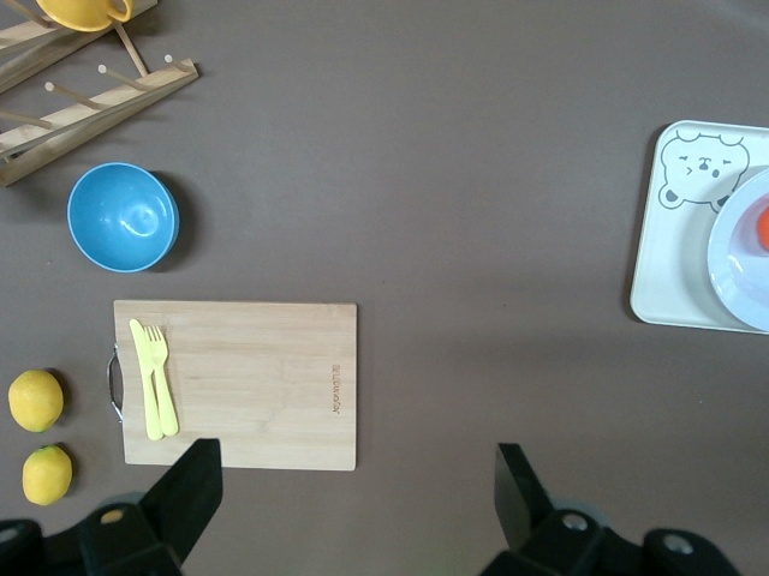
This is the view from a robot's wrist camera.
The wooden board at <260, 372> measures 32.5 centimetres across.
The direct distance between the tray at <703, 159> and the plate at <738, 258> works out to 14.2 centimetres.
